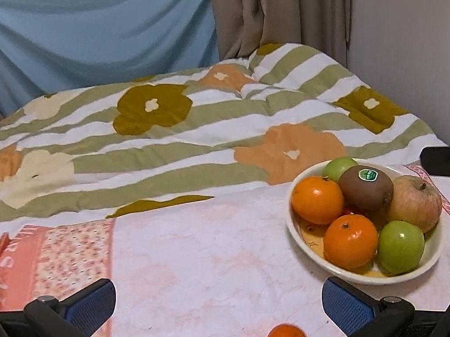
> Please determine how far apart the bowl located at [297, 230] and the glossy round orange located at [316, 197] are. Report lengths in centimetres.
Approximately 4.3 cm.
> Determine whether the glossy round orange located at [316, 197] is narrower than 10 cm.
Yep.
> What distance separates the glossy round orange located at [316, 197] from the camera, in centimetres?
Approximately 34.2 cm.
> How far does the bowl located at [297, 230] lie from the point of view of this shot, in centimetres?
Approximately 35.2 cm.
